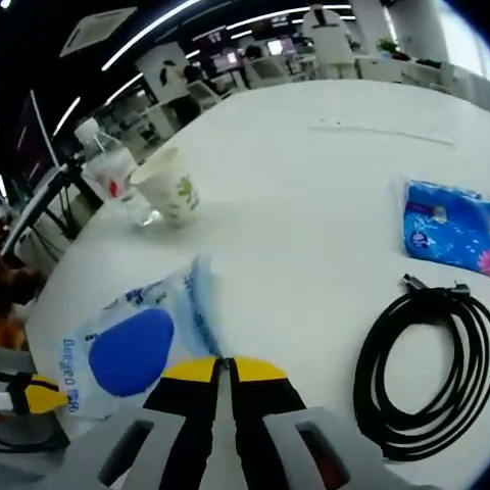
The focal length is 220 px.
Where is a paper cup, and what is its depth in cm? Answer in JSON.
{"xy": [162, 179], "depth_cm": 21.2}
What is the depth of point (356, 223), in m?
0.167
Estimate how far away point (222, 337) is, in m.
0.157
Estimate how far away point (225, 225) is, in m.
0.237
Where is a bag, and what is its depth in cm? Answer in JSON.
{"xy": [155, 327], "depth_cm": 17.8}
